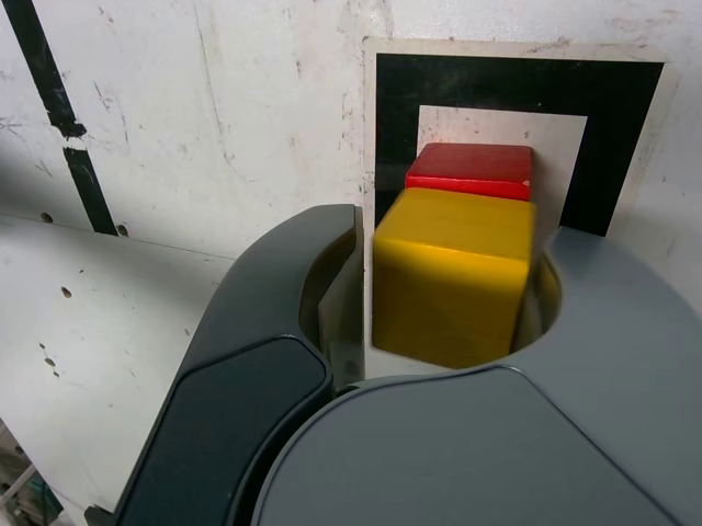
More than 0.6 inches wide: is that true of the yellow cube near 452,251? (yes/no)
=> Yes.
